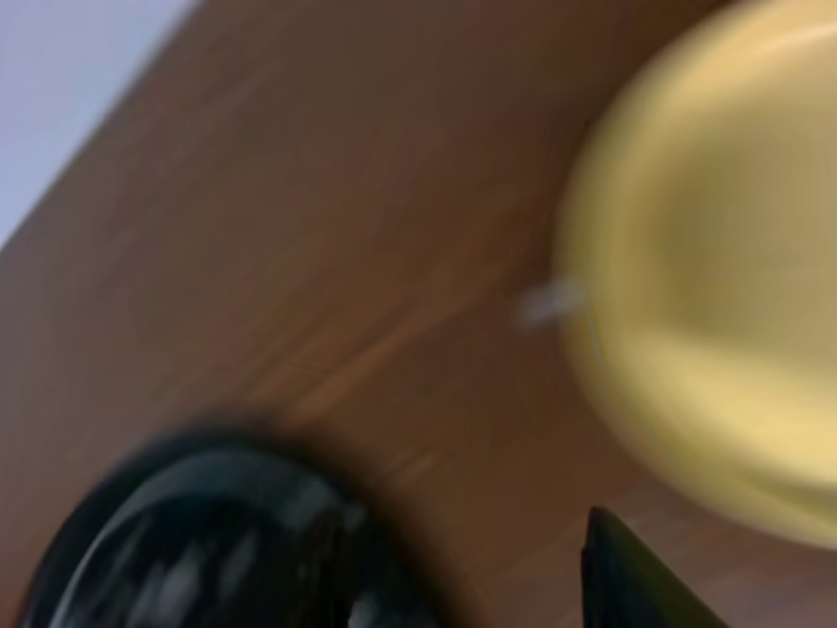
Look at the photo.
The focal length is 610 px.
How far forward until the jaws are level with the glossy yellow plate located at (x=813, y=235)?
Close to 14.2 cm.
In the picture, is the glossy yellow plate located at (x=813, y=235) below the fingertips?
Nope.
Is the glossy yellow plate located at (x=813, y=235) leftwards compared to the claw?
Nope
